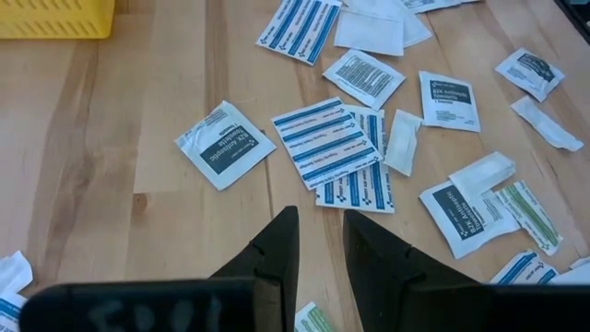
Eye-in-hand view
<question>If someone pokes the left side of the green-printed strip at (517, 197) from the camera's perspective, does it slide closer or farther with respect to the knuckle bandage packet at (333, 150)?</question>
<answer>Farther</answer>
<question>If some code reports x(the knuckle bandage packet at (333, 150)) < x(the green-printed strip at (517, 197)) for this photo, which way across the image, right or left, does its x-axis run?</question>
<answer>Right</answer>
